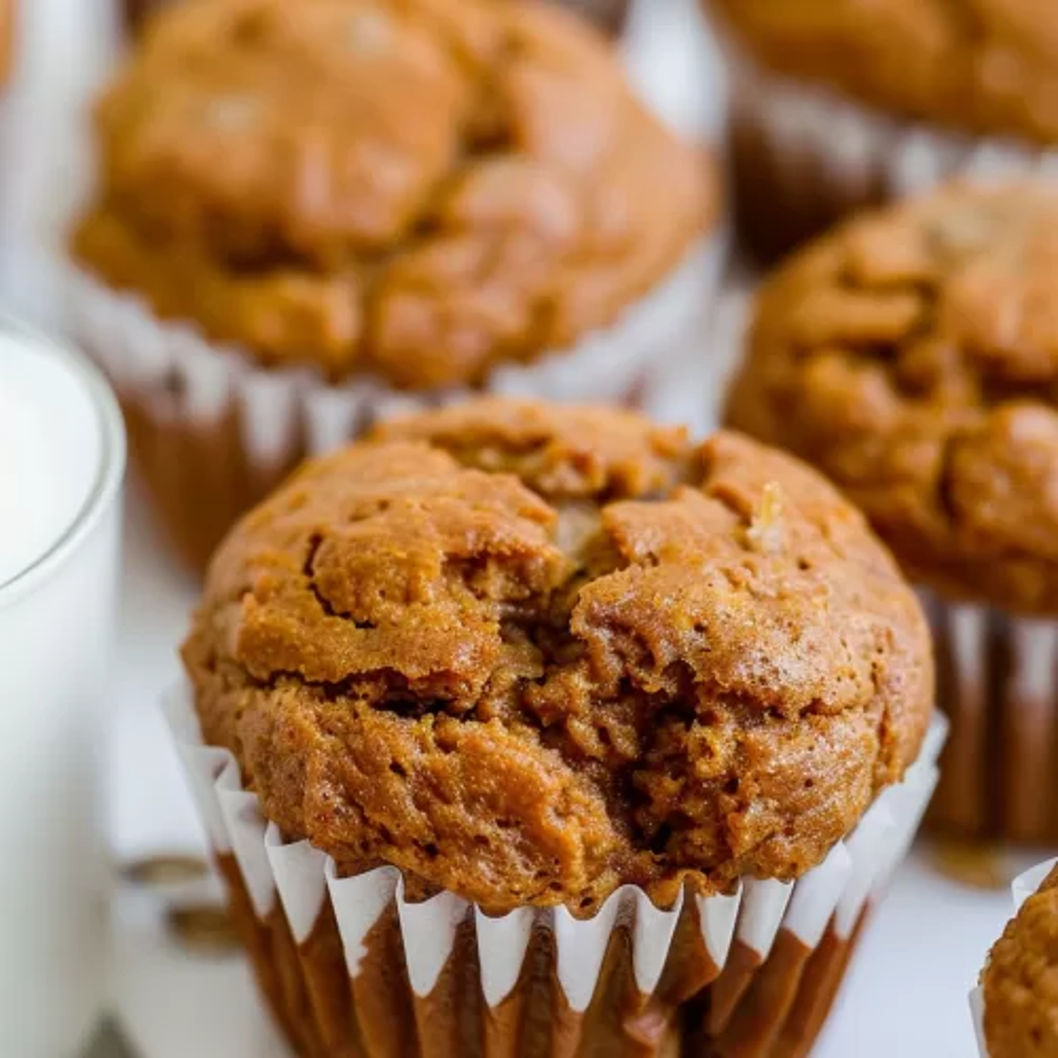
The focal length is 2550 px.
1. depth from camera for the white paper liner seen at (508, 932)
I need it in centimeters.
21.8 centimeters
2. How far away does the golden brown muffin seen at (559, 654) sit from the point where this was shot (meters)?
0.226 meters
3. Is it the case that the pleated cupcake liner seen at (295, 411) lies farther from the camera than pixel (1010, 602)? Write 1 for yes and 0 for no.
1
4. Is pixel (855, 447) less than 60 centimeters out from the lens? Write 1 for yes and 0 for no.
1
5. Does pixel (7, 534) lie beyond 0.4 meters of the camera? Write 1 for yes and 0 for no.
0
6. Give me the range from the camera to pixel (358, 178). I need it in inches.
11.8 inches
